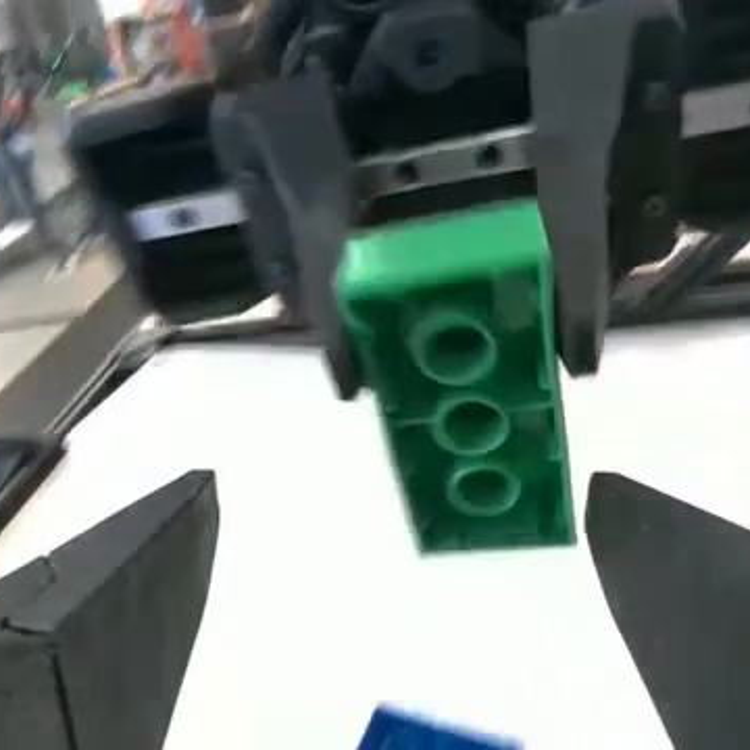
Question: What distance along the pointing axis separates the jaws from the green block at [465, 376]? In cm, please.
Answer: 1.0cm

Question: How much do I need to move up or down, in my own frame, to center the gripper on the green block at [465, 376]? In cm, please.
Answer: 1.8cm up

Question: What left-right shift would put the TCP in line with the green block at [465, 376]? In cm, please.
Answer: 1.0cm right

